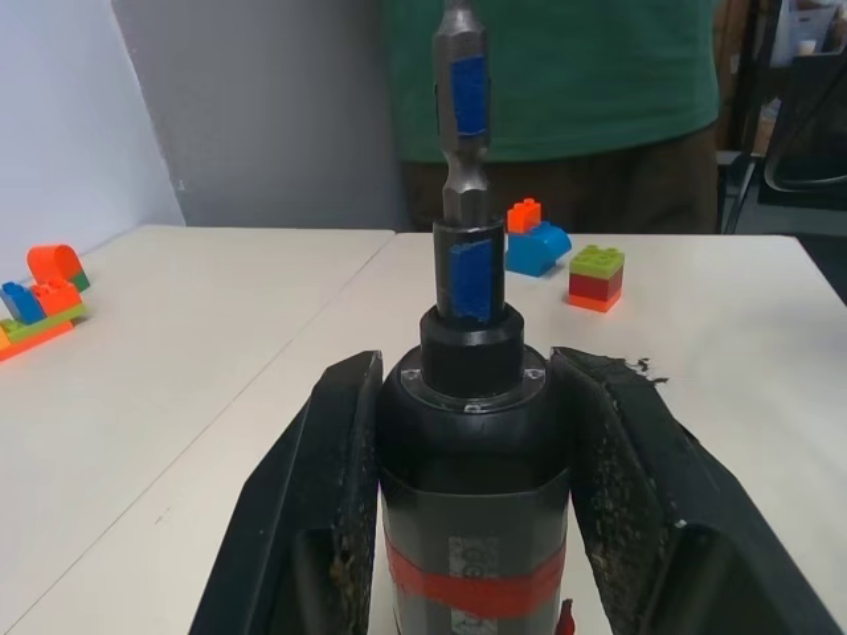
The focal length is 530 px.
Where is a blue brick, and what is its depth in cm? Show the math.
Location: (534, 252)
Opposite edges: (530, 232), (544, 273)
Span in pixels = √((544 - 530)² + (273 - 232)²) = 43 px
True span ≈ 3.8 cm
Depth = focal length · true span / span in pixels = 530 · 3.8 / 43 = 46.8 cm
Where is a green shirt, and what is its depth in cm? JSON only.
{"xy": [596, 76], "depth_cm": 51.9}
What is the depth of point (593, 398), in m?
0.07
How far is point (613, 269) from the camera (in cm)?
37.7
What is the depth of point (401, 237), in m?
0.59
